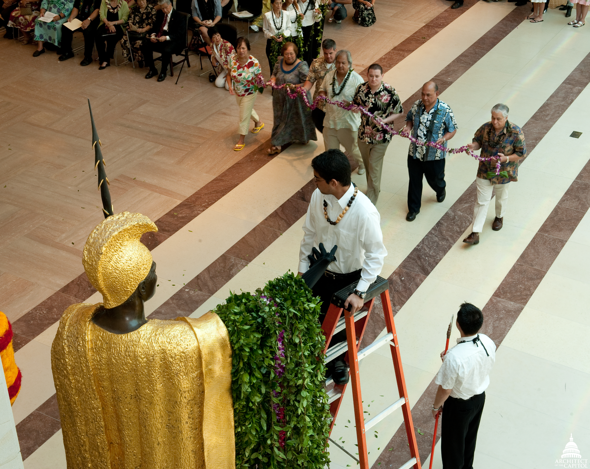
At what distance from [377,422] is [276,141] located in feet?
16.3

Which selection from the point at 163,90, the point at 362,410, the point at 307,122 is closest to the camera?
the point at 362,410

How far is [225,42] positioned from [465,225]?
162 inches

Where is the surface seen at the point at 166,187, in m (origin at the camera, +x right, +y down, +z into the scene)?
(-1.47, -0.54, 7.32)

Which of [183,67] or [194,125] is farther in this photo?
[183,67]

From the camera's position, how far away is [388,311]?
3332 mm

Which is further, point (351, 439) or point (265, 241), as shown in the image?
point (265, 241)

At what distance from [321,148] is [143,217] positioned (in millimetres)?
5865

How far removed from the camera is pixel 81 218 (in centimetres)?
685

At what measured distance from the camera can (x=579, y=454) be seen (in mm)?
4320

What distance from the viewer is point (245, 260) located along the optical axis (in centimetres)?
617

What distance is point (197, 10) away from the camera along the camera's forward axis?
1019 cm

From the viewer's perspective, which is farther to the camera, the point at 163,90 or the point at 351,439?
the point at 163,90

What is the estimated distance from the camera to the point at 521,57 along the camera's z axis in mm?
9938

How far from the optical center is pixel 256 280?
5.92 meters

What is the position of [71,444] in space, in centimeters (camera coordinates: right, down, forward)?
(-91, 85, 261)

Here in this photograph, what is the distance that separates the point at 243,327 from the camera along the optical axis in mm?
2424

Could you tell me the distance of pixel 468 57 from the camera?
998 cm

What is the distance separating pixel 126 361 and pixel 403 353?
124 inches

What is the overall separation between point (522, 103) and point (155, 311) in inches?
229

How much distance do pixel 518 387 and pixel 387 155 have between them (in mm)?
3656

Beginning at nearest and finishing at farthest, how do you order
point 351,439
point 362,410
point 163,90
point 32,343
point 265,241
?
point 362,410 < point 351,439 < point 32,343 < point 265,241 < point 163,90

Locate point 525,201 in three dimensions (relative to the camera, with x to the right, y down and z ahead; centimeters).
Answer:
(246, -35, 684)
